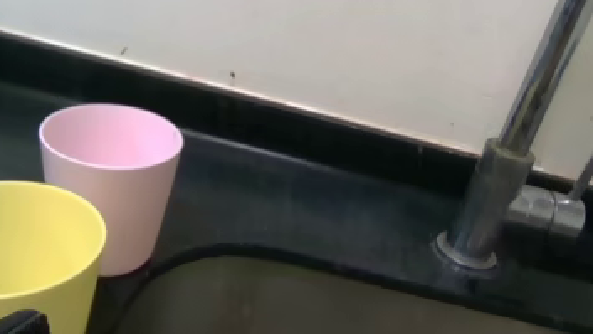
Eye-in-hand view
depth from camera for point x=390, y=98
approximately 0.477 m

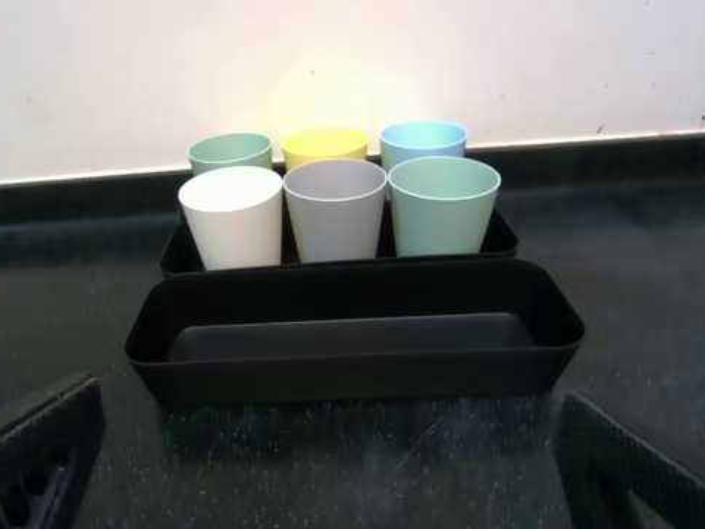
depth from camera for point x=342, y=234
approximately 0.338 m

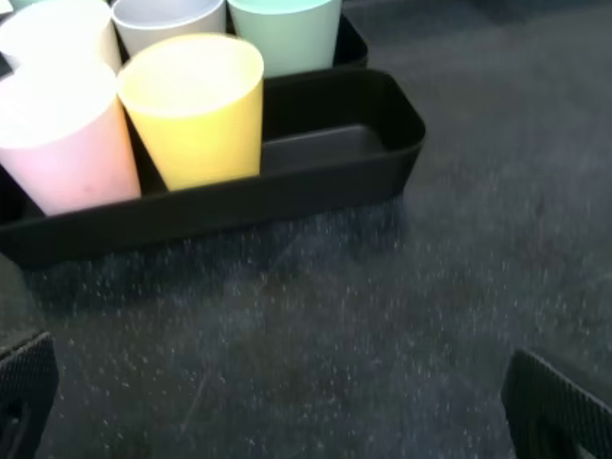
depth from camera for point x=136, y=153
approximately 0.299 m

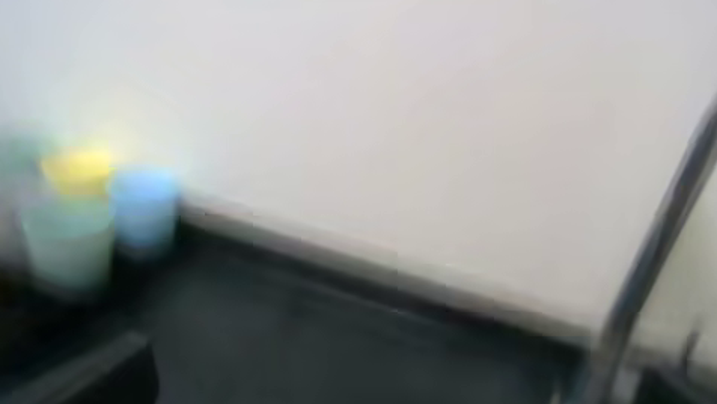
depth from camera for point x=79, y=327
approximately 0.429 m

